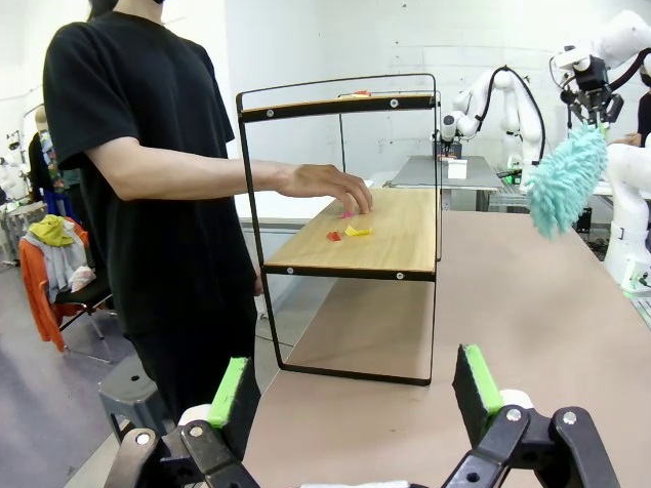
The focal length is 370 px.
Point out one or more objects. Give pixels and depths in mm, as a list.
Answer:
- shelf [352,230]: 518 mm

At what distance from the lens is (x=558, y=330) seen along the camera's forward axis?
19.47 inches

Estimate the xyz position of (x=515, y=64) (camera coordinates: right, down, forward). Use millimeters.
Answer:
(1716, -1642, 2789)

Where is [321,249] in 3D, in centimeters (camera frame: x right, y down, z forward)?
(-0.5, 0.7, 46.1)

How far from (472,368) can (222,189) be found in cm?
46.1

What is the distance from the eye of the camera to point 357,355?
0.51 meters

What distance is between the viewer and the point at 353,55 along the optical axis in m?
3.22

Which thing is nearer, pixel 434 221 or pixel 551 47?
pixel 434 221

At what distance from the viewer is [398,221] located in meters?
0.54

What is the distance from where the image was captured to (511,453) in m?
0.07

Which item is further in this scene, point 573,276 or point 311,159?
point 311,159

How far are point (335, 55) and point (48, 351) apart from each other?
3.41m

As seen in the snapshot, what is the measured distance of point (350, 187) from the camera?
579mm

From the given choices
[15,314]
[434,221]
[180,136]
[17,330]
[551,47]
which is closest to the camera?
[434,221]

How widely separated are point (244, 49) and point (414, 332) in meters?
2.00

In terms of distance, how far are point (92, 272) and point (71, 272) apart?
0.451 ft

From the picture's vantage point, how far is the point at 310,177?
0.55m

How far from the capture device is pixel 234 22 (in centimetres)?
180.1
